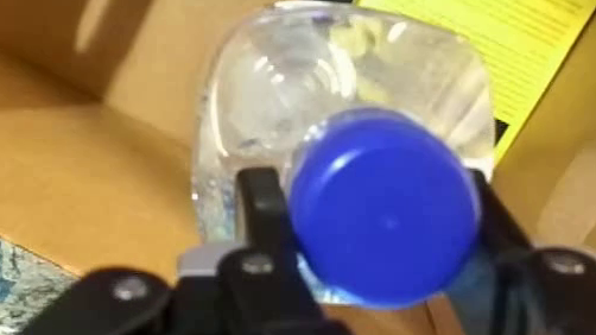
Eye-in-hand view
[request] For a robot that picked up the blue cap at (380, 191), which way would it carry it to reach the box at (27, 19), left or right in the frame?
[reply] Left
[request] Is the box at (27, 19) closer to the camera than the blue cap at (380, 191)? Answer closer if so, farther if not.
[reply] Farther
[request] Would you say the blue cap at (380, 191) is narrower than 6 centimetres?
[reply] Yes
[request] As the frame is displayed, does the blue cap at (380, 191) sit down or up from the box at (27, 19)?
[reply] Down
